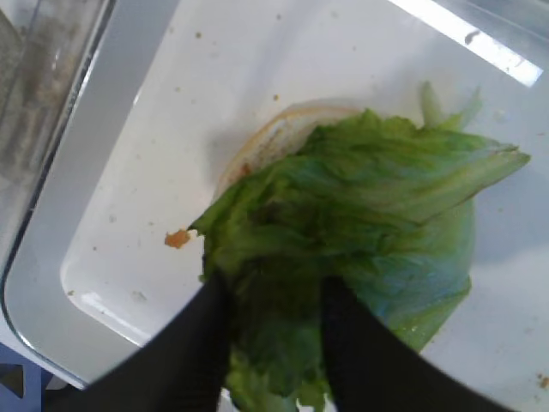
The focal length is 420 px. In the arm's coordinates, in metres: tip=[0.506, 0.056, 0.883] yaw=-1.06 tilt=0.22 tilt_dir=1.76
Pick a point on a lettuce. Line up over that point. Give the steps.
Lettuce: pixel (369, 206)
Where the gripper would land: (303, 233)
Gap right in the picture ~ 0.024 m
Gap up in the picture ~ 0.025 m
Picture right, in the arm's axes = (cos(yaw), sin(yaw)) = (cos(-1.06), sin(-1.06)) = (0.489, -0.872)
Picture up, in the arm's axes = (-sin(yaw), cos(yaw)) = (0.872, 0.489)
Move = gap right * picture right + gap up * picture up = 0.024 * (0.489, -0.872) + 0.025 * (0.872, 0.489) = (0.034, -0.009) m
Goal = tip + move = (0.506, 0.056) + (0.034, -0.009) = (0.540, 0.047) m
Length of the move = sqrt(0.034**2 + (-0.009)**2) = 0.035 m
Lined up before moving (within 0.02 m)? 0.035 >= 0.02, so no
